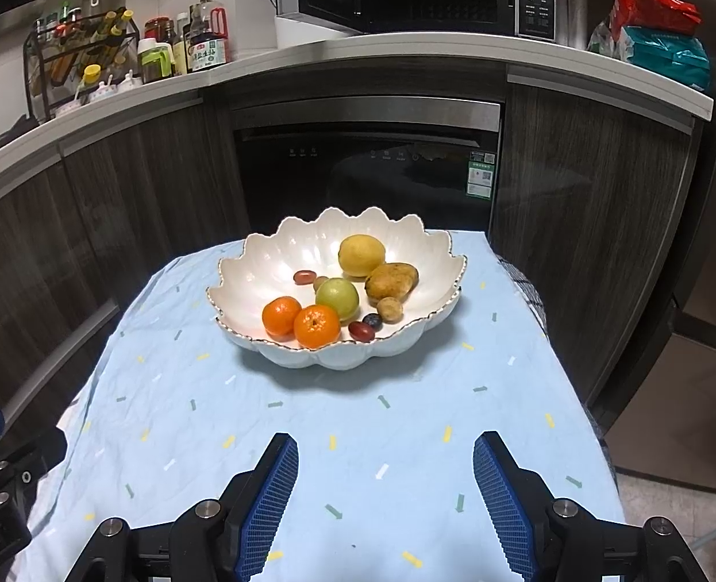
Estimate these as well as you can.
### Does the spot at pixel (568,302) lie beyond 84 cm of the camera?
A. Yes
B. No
B.

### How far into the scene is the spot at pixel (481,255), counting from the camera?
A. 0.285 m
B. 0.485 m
B.

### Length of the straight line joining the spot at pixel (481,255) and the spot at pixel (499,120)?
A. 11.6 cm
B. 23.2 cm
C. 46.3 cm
B.

